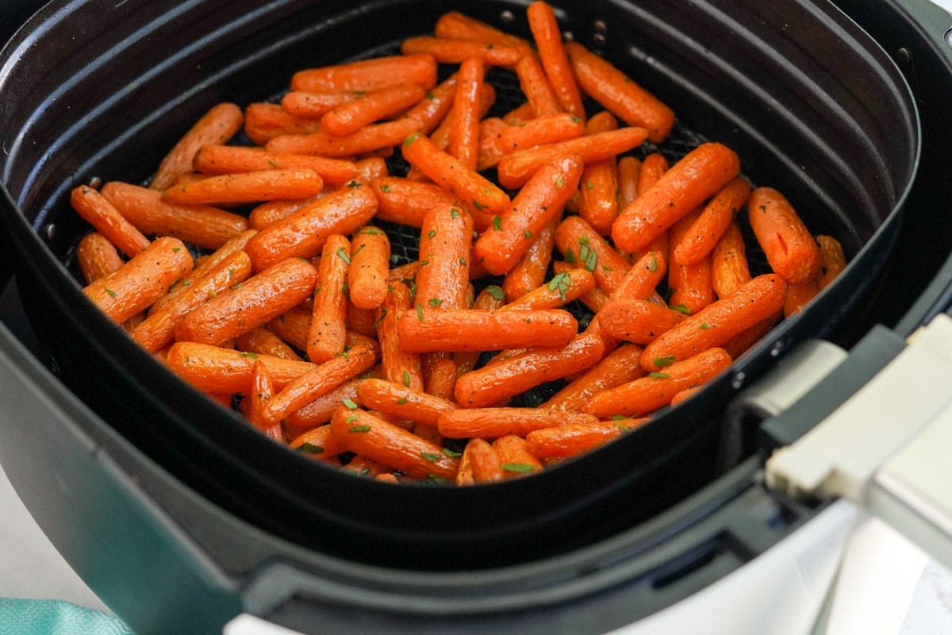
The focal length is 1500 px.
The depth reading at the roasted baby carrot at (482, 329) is 42.7 cm.
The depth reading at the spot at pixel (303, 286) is 44.5 cm.
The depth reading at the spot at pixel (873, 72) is 42.5 cm.
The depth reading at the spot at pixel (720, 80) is 48.0 cm.
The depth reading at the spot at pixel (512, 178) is 47.8 cm.
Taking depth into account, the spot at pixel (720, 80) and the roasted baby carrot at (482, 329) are 12.3 cm apart.
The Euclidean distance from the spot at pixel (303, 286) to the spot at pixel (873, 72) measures 17.6 cm.
